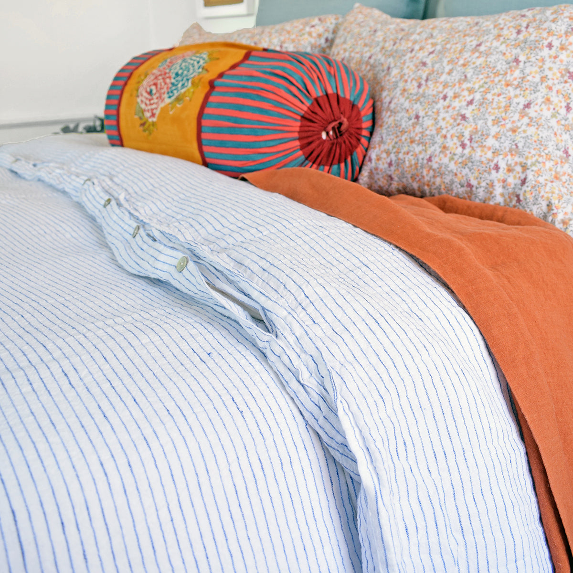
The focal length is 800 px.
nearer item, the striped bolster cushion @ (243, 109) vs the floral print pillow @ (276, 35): the striped bolster cushion
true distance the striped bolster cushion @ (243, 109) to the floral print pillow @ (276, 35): 40.9 cm
